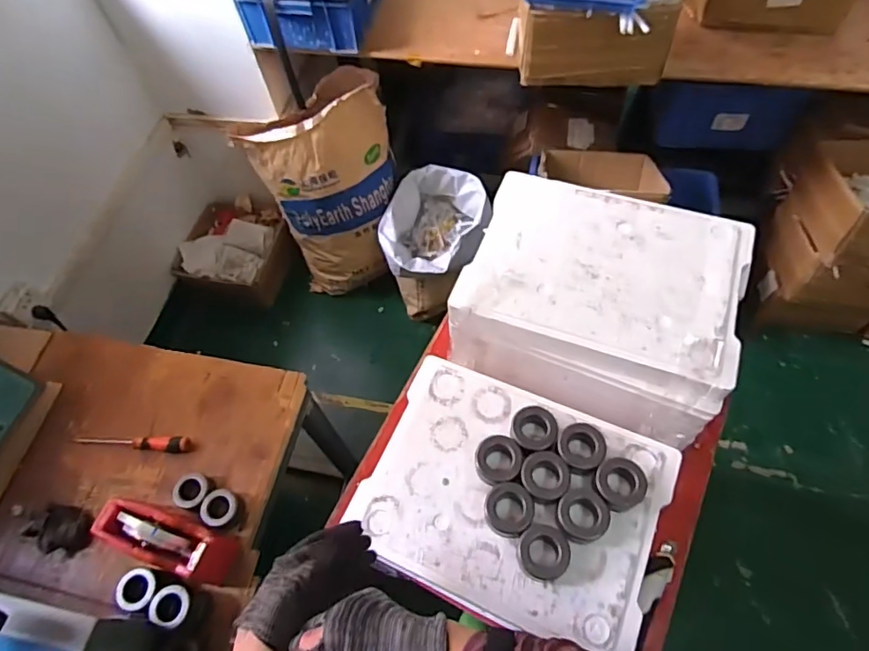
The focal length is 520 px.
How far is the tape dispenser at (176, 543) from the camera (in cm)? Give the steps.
Edge pixels: (100, 511), (235, 567)
Actual span ~ 22.8 cm
Span in the image = sqrt((235 - 100)**2 + (567 - 511)**2) = 146 px
Depth = focal length * actual span / span in the image = 520 * 22.8 / 146 = 81.2 cm
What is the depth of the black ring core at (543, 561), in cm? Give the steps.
Edge pixels: (544, 524), (544, 581)
Actual span ~ 6.9 cm
Span in the image = 581 - 524 = 57 px
Depth = focal length * actual span / span in the image = 520 * 6.9 / 57 = 62.9 cm
